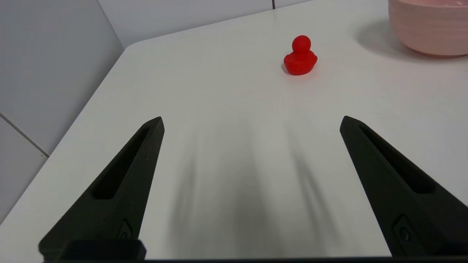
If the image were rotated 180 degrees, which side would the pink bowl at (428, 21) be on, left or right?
Left.
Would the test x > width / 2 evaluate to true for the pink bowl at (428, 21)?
Yes.
